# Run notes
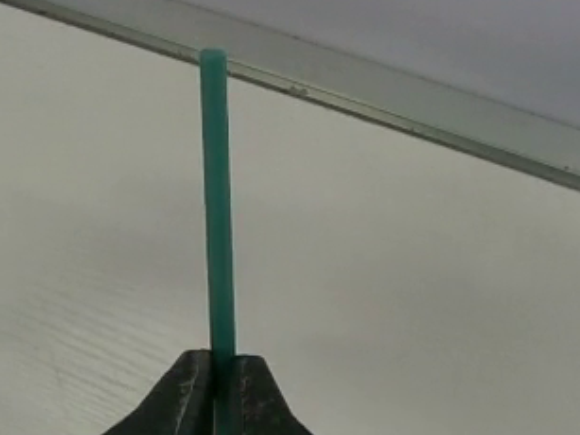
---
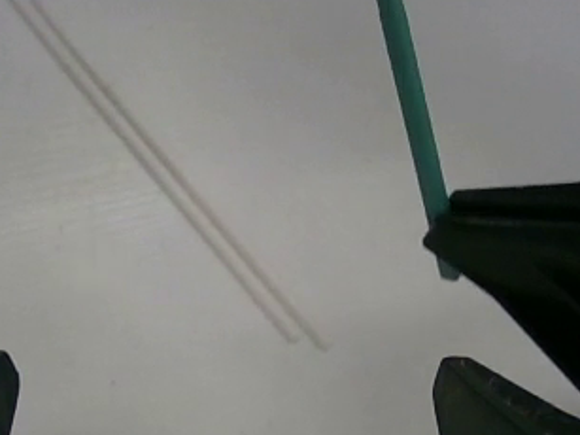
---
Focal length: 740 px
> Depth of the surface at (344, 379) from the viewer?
approximately 41.8 cm
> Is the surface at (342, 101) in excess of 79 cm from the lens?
no
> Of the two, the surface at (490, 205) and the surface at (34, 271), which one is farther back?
the surface at (34, 271)
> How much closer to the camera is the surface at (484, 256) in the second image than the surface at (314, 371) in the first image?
4.3 cm
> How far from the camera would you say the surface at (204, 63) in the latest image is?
approximately 38.5 cm
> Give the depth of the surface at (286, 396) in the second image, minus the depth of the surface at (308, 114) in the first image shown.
8.9 cm
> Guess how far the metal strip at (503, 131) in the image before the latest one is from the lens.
approximately 30.2 cm
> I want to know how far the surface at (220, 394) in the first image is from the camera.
approximately 11.6 cm
